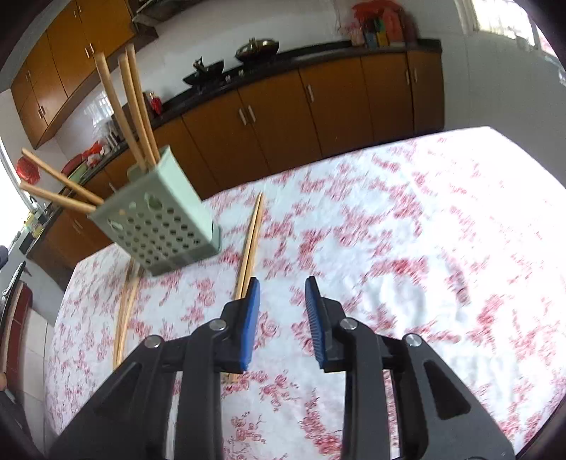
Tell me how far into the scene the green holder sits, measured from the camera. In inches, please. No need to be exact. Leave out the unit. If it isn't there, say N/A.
9
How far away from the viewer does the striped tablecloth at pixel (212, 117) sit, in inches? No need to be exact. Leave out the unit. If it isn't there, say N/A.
N/A
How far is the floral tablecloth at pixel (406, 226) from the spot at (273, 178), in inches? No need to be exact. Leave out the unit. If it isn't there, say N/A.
9
